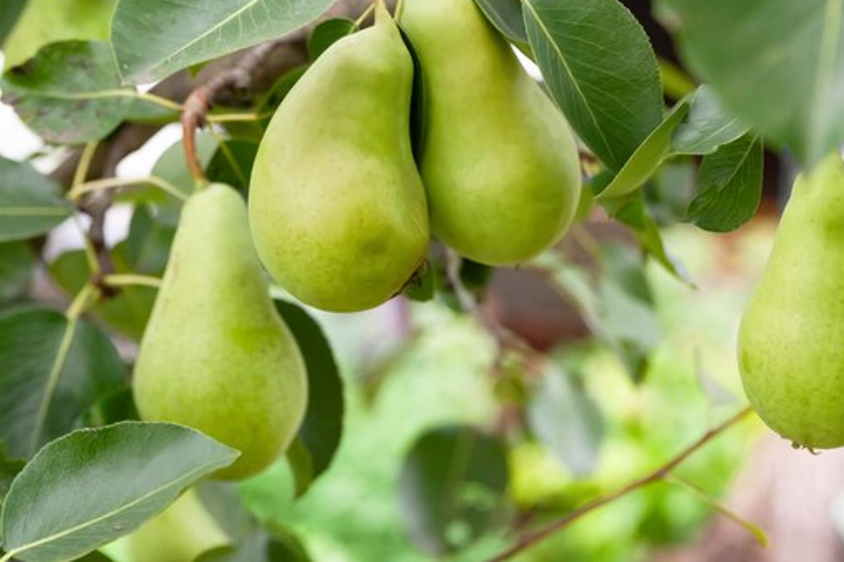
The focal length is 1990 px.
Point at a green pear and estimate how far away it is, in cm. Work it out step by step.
Pixel: (342, 178)
Edge pixels: (329, 307), (378, 9)
Apparent size = sqrt((378 - 329)**2 + (307 - 9)**2) = 302 px
Actual size ~ 10.1 cm
Depth = focal length * actual size / apparent size = 1990 * 10.1 / 302 = 66.6 cm
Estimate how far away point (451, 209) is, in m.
0.69
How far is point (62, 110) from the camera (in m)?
0.84
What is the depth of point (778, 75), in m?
0.49
